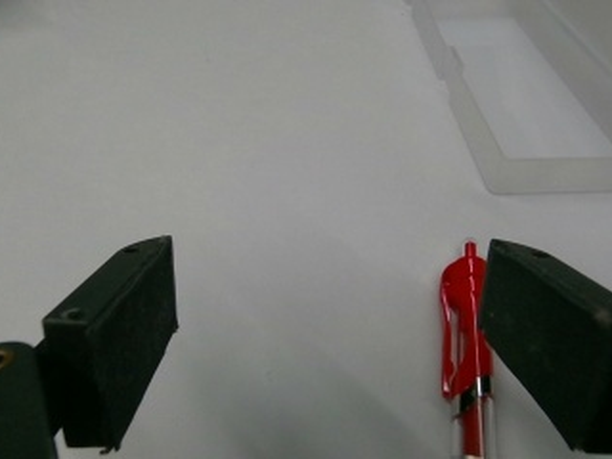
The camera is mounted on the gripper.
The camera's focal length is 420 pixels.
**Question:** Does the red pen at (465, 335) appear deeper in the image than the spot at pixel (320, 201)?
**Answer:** No

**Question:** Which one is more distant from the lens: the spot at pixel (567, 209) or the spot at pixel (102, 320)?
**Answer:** spot at pixel (567, 209)

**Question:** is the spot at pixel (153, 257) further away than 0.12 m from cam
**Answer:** No

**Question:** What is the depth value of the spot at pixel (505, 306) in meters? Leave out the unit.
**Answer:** 0.089

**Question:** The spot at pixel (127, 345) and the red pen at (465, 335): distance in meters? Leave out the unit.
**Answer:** 0.103

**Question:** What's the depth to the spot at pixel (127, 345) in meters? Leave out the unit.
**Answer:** 0.072

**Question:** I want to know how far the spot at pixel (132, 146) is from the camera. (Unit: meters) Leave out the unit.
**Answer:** 0.206

